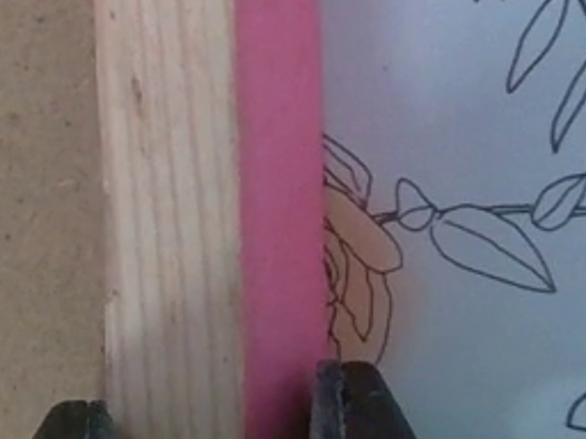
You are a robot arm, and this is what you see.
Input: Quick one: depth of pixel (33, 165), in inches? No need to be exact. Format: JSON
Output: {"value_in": 4}
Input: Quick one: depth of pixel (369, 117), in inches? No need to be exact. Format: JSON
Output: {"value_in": 4}
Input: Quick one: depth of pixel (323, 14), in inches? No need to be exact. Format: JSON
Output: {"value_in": 4}
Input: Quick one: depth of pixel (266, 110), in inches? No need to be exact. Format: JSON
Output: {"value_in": 4}
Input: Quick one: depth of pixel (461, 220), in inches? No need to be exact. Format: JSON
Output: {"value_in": 4}
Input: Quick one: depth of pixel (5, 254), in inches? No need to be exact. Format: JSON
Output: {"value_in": 4}
